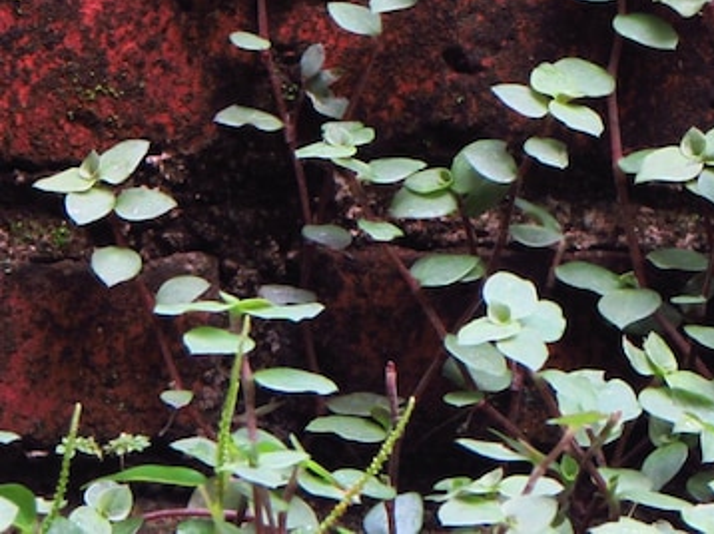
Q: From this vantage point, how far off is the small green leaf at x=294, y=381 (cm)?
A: 52.6
